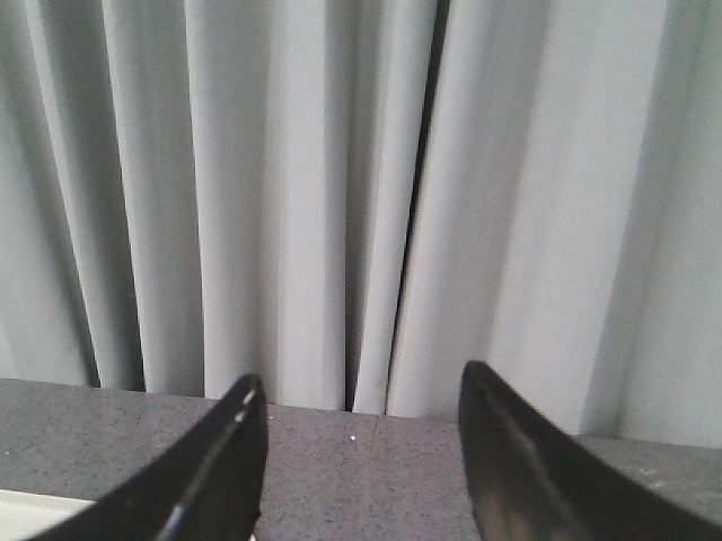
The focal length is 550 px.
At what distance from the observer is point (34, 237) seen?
0.698m

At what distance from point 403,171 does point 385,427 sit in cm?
31.1

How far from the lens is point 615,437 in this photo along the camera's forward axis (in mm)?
701

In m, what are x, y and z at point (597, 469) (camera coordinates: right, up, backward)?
(0.031, -0.028, -0.073)

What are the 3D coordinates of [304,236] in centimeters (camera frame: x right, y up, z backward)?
(-6.2, 2.5, -64.1)

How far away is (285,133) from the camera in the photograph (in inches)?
24.29

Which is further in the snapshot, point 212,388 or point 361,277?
point 212,388

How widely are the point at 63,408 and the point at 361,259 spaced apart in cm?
41.9

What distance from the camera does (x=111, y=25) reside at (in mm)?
591

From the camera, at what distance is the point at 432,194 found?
59.9cm

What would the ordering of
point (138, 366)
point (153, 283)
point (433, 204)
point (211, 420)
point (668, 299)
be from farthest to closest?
point (138, 366) → point (153, 283) → point (668, 299) → point (433, 204) → point (211, 420)

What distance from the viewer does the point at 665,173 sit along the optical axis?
58.9 cm

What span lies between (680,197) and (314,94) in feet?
1.341

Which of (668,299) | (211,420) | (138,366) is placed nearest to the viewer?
(211,420)

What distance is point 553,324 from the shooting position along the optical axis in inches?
25.74

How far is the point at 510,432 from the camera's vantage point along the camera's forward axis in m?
0.084

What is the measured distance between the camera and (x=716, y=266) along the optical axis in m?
0.611

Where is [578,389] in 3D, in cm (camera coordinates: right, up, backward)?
(26.1, -15.6, -66.3)

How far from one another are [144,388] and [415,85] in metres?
0.537

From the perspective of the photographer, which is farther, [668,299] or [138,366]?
[138,366]

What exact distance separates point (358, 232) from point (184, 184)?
0.719 feet

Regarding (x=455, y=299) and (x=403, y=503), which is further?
(x=455, y=299)

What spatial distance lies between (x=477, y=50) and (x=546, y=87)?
0.090 m
